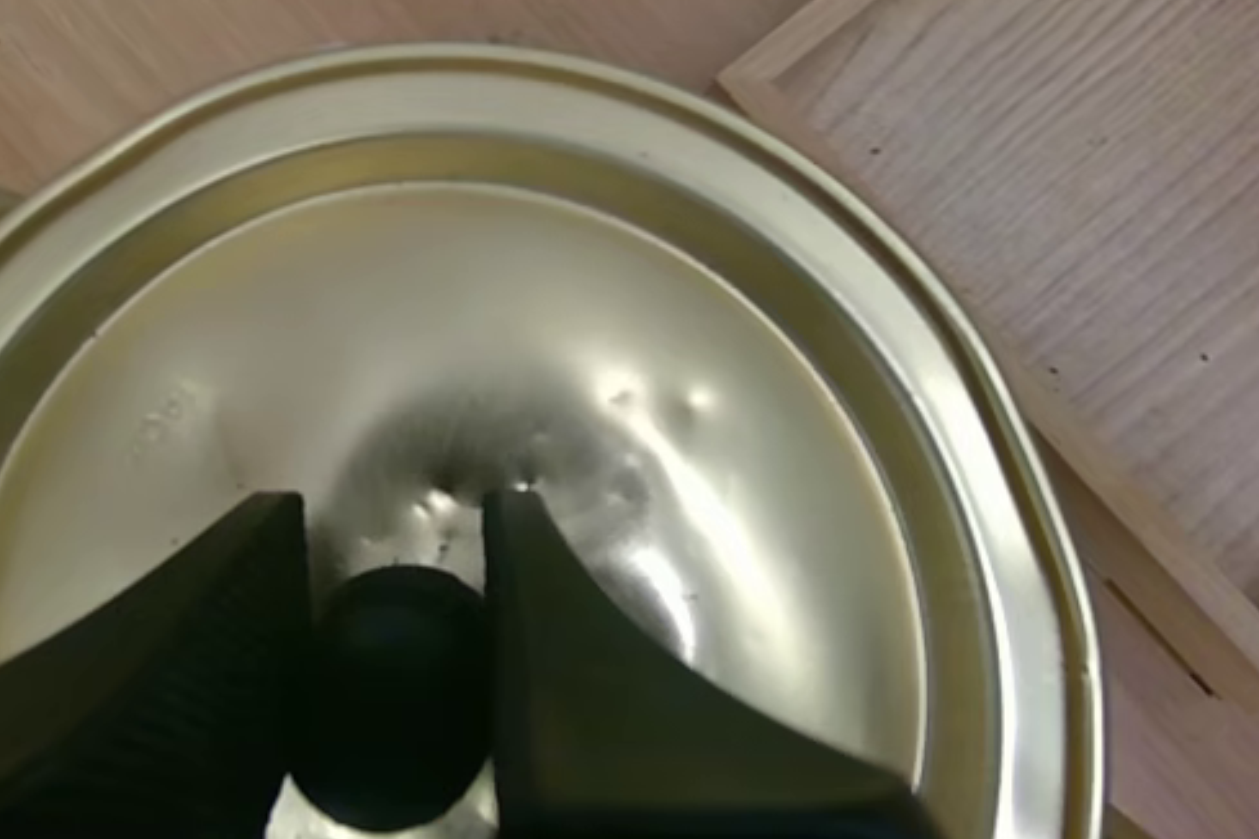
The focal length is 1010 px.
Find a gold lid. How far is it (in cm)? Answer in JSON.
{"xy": [436, 341], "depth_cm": 14.6}
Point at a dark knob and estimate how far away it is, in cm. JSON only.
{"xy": [395, 703], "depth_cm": 11.4}
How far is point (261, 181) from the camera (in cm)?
14.4
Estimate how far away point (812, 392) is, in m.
0.142
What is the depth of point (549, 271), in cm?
14.4
